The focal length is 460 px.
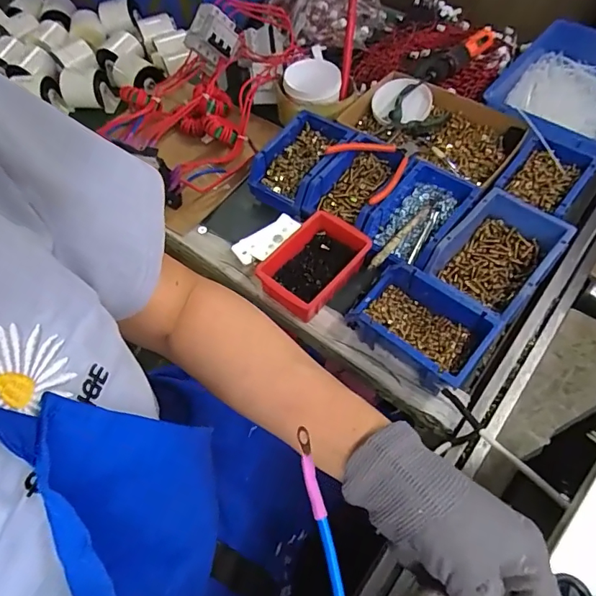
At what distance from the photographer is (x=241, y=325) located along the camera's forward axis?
33.4cm

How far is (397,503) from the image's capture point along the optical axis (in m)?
0.256

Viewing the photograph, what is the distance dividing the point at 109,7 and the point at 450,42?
780mm

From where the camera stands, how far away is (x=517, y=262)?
2.087 ft

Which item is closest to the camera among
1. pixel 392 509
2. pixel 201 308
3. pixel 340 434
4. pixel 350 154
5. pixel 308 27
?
pixel 392 509

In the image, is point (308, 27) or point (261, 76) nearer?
point (261, 76)

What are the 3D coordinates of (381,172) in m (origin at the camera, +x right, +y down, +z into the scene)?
(0.129, -0.195, 0.713)

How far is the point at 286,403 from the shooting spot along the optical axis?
30.8 centimetres

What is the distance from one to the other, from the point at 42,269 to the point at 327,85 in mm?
676

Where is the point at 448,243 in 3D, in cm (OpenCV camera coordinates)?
(19.7, -7.2, 60.6)

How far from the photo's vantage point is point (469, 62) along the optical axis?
2.866 ft

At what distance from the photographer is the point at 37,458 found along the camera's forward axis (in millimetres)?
179

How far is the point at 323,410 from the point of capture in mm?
295

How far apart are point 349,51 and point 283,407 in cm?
69.6

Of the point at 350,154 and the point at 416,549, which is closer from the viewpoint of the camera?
the point at 416,549

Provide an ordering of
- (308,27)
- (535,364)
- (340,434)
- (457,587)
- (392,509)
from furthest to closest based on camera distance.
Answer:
(308,27) > (535,364) > (340,434) > (392,509) > (457,587)

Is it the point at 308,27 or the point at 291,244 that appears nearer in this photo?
the point at 291,244

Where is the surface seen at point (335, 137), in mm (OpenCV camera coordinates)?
(59, -257, 731)

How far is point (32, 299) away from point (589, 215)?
0.801m

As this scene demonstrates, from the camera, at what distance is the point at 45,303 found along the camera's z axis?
0.636 feet

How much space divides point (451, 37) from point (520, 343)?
65.2 cm

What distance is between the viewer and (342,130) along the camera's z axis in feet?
2.379

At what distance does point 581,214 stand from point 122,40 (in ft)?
3.185
